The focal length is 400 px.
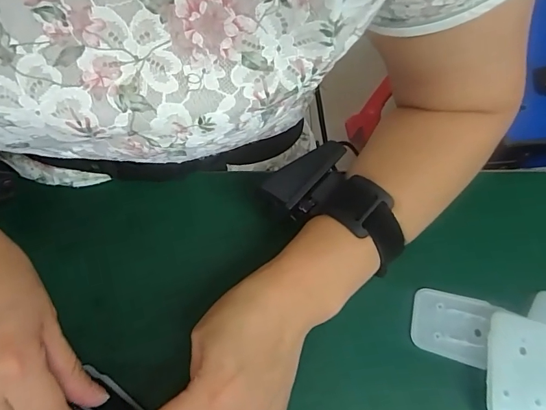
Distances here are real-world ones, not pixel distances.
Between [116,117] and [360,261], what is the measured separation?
162 millimetres

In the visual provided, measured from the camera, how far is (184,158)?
0.232 meters

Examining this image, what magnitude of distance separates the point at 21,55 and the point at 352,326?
0.841 ft

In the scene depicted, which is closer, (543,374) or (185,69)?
(185,69)

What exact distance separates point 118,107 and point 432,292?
0.810ft

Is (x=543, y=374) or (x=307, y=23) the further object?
(x=543, y=374)

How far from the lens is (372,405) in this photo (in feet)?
0.908

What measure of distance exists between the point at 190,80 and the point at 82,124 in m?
0.053

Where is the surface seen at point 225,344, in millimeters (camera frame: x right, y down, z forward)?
(-26, 77, 224)

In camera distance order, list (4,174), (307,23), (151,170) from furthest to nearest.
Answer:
(151,170)
(4,174)
(307,23)

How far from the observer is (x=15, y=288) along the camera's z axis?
0.663 ft

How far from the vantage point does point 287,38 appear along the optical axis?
0.166 m

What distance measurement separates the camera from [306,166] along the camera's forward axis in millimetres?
284

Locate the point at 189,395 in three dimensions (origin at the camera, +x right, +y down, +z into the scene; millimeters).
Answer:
(-45, 101, 217)

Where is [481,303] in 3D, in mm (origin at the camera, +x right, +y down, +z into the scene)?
(149, 70, 298)

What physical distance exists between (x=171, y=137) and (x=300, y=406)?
7.75 inches

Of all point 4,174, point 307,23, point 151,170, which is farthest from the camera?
point 151,170

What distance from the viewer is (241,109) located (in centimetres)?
17.9

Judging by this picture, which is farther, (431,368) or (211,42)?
(431,368)

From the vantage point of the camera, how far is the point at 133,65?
169 mm

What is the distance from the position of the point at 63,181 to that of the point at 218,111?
0.188 metres

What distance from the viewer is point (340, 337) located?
29.1 centimetres

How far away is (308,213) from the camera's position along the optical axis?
0.278 metres
